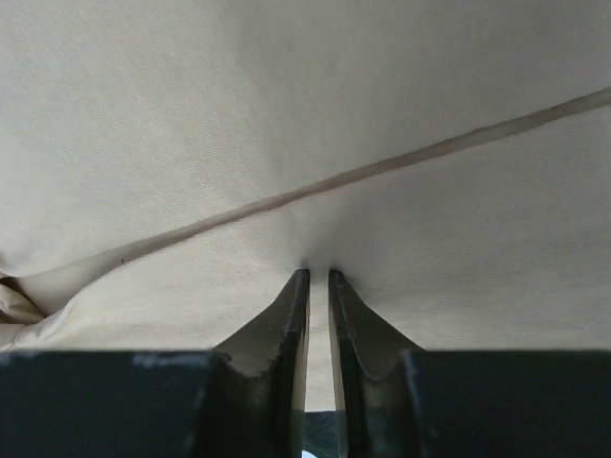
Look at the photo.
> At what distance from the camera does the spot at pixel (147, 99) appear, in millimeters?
139 mm.
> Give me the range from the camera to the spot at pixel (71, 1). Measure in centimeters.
13.0 cm.
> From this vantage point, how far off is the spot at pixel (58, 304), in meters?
0.236 m.
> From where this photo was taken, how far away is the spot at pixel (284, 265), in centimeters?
15.6 cm.
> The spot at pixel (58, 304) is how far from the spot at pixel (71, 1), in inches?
6.6 in.
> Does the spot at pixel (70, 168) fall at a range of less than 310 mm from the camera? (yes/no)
Yes.
